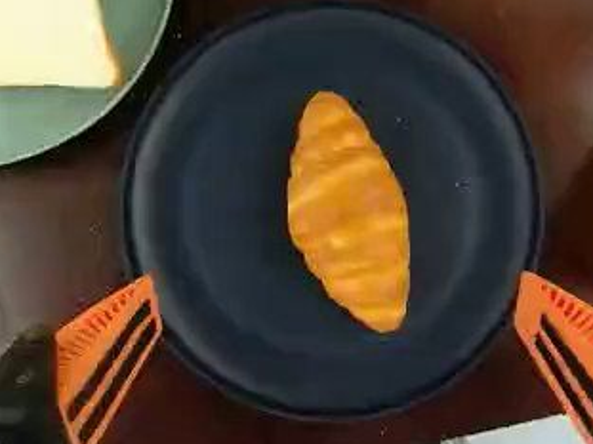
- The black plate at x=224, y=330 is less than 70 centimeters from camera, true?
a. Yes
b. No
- a. Yes
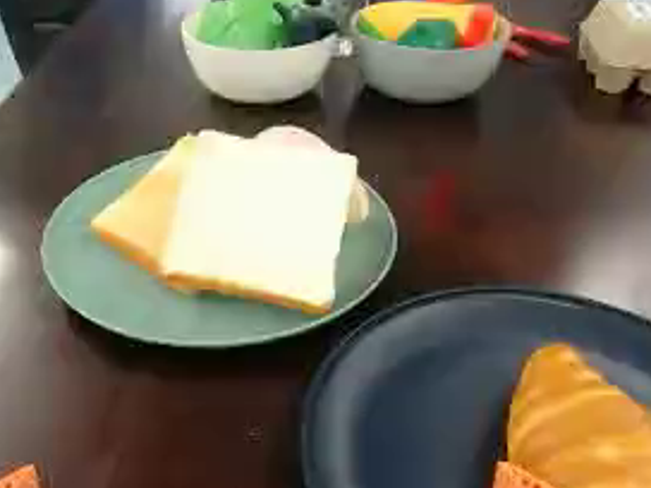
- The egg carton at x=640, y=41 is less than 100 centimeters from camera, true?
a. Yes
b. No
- a. Yes
